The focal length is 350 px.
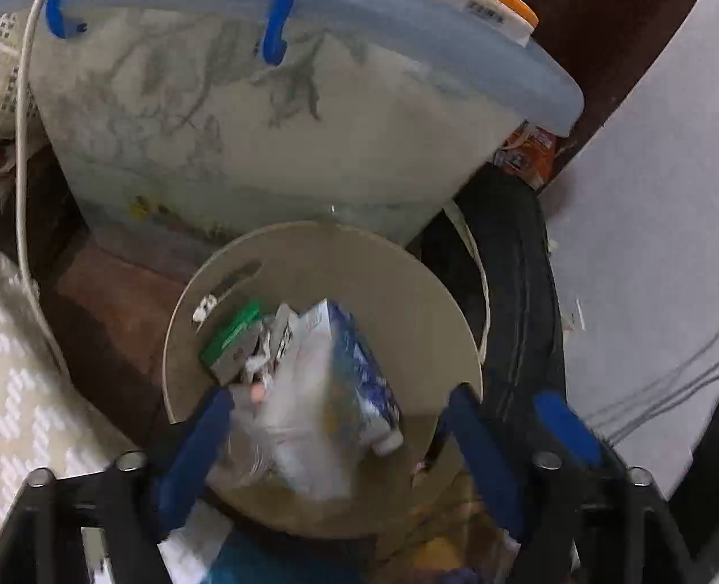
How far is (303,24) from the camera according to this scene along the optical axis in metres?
0.14

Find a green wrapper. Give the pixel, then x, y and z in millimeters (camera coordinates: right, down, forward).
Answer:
(231,333), at (-102, 33, 266)

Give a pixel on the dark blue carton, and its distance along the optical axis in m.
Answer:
[364, 376], 0.268 m

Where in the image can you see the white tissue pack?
(292, 423)

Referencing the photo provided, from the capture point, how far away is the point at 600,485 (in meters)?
0.06

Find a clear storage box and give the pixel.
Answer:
[292,120]

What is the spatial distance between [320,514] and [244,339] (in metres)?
0.16

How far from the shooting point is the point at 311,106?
7.18 inches

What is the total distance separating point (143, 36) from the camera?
0.457 feet

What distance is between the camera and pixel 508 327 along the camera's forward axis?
546mm

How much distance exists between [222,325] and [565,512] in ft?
0.85

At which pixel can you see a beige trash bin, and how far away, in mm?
(326, 245), 269 mm

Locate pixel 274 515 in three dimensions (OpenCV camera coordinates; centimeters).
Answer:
(-4.4, 11.9, 15.5)

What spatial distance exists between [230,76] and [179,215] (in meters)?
0.15

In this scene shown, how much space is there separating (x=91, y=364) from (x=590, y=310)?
92.9 cm

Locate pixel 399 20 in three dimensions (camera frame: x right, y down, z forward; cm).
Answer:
(2.1, -12.9, 12.9)

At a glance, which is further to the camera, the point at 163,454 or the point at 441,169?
the point at 441,169

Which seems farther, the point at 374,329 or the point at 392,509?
the point at 374,329

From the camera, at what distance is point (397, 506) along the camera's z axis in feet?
0.62

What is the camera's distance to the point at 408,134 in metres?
0.20

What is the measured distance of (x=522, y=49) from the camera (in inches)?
5.57

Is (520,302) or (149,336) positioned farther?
(520,302)
